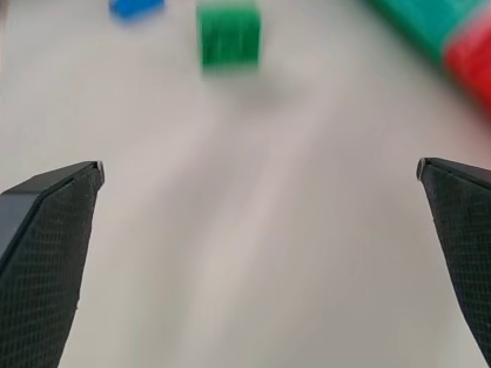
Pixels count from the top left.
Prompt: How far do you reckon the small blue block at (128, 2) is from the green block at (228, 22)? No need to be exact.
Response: around 8 cm

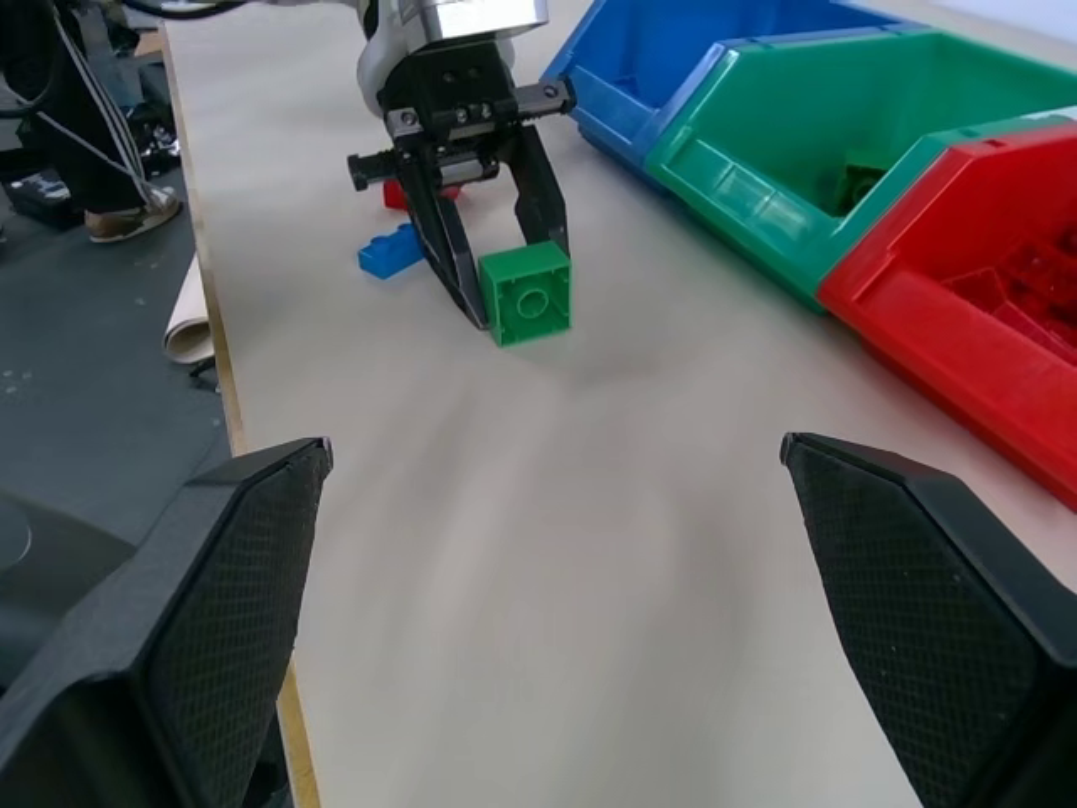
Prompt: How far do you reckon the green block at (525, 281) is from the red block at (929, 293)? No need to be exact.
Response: around 14 cm

